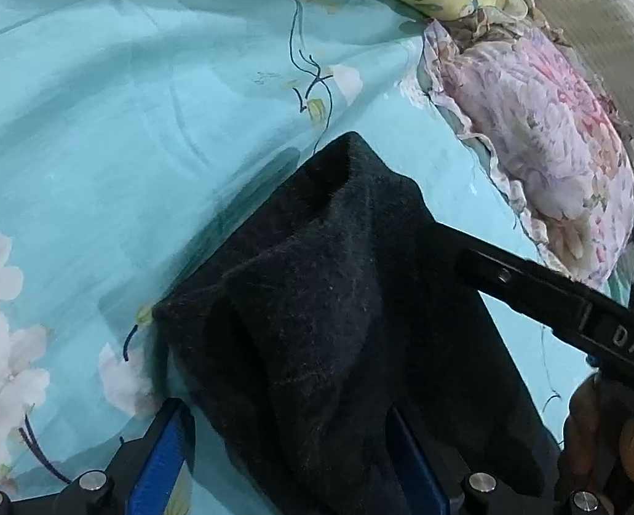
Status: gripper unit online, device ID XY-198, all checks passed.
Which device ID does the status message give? XY-198
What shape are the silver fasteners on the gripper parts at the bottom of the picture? Round
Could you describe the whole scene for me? A crumpled, dark cloth item rests on a light blue sheet printed with pale flowers. A pink and purple floral pillow with a ruffled edge sits at the upper right. Black gripper parts with blue pads reach in from the bottom, and part of a hand is visible at the lower right.
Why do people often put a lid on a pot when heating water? A lid traps heat so the water boils faster.
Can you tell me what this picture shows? A dark piece of fabric lies on a light blue floral sheet, with black and blue gripper parts in front of it and a frilled floral pillow nearby.
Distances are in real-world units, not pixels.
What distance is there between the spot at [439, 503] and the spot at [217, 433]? Around 2.8 inches
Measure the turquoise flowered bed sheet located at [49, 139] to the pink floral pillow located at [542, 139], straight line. Around 17.5 inches
